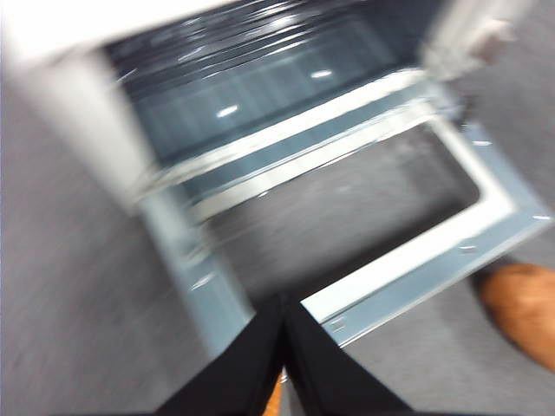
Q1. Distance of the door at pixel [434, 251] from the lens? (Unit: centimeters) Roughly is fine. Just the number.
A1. 31

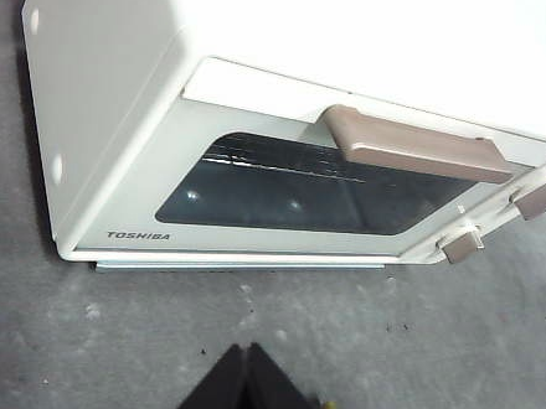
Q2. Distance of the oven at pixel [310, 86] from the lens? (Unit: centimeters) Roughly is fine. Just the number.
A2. 25

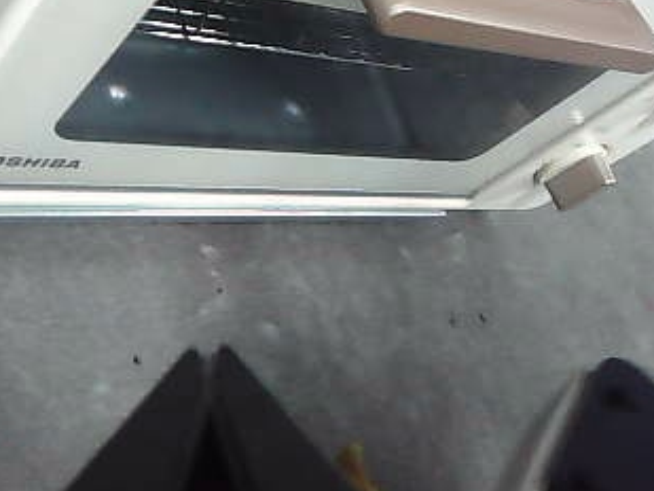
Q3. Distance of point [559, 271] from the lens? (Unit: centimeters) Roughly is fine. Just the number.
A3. 60

